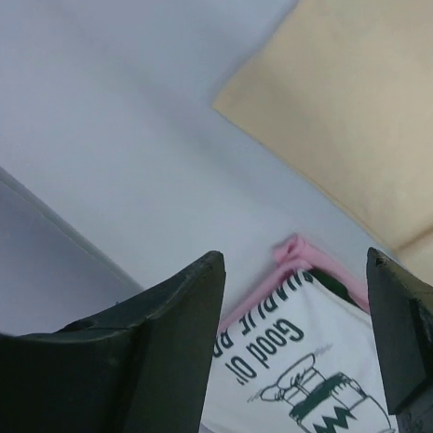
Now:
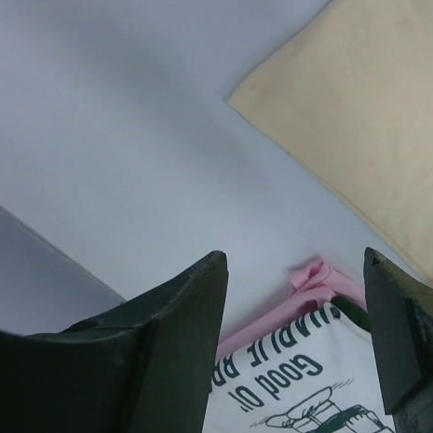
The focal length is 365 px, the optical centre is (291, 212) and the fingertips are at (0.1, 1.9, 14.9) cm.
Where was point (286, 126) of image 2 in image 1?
[258, 123]
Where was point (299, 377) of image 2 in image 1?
[283, 343]
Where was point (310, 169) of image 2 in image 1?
[280, 156]
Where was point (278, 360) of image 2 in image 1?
[264, 326]
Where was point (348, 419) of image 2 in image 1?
[333, 388]
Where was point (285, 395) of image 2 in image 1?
[273, 362]
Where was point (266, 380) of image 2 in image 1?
[256, 348]
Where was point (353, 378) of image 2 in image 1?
[331, 343]
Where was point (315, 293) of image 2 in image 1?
[292, 264]
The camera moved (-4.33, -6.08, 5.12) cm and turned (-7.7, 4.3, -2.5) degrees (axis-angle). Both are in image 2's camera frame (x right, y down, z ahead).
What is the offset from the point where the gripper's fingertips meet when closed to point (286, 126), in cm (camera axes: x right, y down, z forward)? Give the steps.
Same point in image 1: (258, 123)
Lens distortion: small
Without the rotation = (258, 123) rotated by (7.7, -4.3, 2.5) degrees = (233, 66)
Shift in y = 66 - 126 = -60 px
Pixels from centre = 66 - 212 = -146 px
Depth = (focal length · move down - pixels from centre · move ahead) / shift = (365 · (-6.08) - (-146) · 5.12) / (-60) = (-2219.2 - (-747.52)) / (-60) = -1471.68 / (-60) = 24.5 cm
Right of the camera = (x - centre x) · depth / focal length = (286 - 291) · 24.5 / 365 = -0.3 cm
Down from the camera = (y - centre y) · depth / focal length = (126 - 212) · 24.5 / 365 = -5.8 cm
From the fingertips = (right, down, depth) - fingertips = (-0.3, -5.8, 24.5) - (0.1, 1.9, 14.9) = (-0.4, -7.7, 9.6) cm
Is that point where the fingertips would close? no
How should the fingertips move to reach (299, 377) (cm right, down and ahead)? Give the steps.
Same point in image 1: (283, 343)
Lens distortion: small
Without the rotation = (283, 343) rotated by (7.7, -4.3, 2.5) degrees = (252, 289)
Shift in y = 289 - 377 = -88 px
Pixels from centre = 289 - 212 = 77 px
Depth = (focal length · move down - pixels from centre · move ahead) / shift = (365 · (-6.08) - 77 · 5.12) / (-88) = (-2219.2 - 394.24) / (-88) = -2613.44 / (-88) = 29.7 cm
Right of the camera = (x - centre x) · depth / focal length = (299 - 291) · 29.7 / 365 = 0.7 cm
Down from the camera = (y - centre y) · depth / focal length = (377 - 212) · 29.7 / 365 = 13.4 cm
From the fingertips = (right, down, depth) - fingertips = (0.7, 13.4, 29.7) - (0.1, 1.9, 14.9) = (0.6, 11.5, 14.8) cm
Is that point where the fingertips would close? no
